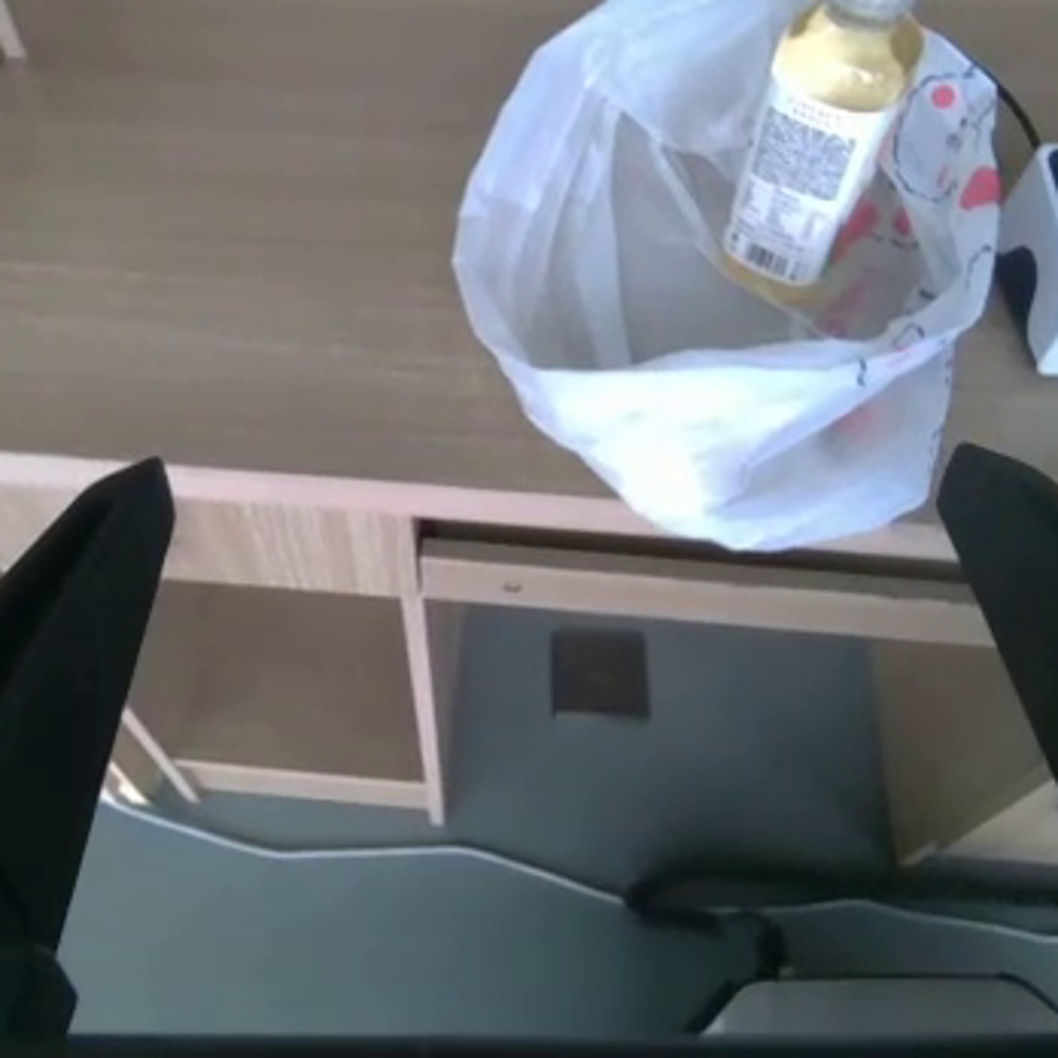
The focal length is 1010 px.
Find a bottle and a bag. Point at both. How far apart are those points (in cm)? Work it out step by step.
Bottle: at (855, 41), depth ≈ 43.6 cm
Bag: at (746, 408), depth ≈ 42.1 cm
Gap in the image plane ≈ 17.2 cm
Depth gap = 43.6 - 42.1 = 1.5 cm
Distance = √(gap in the image plane² + depth gap²) = √(17.2² + 1.5²) = 17.3 cm
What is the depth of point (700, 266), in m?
0.56
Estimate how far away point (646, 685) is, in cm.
119.3
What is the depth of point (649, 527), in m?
0.50
